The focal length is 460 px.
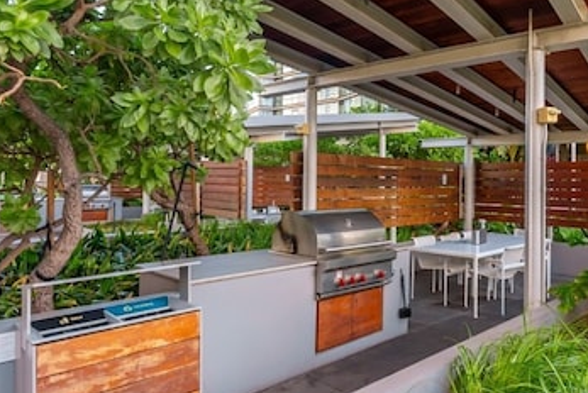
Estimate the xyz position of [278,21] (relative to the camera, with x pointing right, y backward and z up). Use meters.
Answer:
(-0.13, -4.66, 1.79)

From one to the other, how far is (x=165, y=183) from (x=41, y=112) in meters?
0.80

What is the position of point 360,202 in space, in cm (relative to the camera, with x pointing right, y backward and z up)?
(110, -743, -8)

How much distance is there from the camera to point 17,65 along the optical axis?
2746mm

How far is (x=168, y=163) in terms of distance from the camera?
3.29 metres

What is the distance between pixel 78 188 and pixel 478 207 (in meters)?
8.52

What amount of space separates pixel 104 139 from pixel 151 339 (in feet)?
4.19

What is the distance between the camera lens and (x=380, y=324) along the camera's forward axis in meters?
4.90

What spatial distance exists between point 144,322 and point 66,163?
107 centimetres

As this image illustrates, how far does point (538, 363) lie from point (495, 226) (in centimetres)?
781

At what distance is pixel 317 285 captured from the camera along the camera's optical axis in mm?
4287

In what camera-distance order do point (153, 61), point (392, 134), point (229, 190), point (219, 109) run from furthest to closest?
point (392, 134) → point (229, 190) → point (153, 61) → point (219, 109)

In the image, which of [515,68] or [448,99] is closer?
[515,68]

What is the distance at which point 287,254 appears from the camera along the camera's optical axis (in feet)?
14.9

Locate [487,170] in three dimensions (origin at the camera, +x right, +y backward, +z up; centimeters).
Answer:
(423, -958, 58)

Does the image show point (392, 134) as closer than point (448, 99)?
No

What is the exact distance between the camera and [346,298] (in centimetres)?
457

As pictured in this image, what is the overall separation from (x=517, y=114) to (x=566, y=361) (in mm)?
6352

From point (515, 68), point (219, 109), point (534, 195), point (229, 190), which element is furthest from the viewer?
point (229, 190)

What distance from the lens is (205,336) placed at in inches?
144

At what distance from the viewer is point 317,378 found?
4169 mm

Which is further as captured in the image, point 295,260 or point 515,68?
point 515,68

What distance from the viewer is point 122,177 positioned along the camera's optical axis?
3404 millimetres
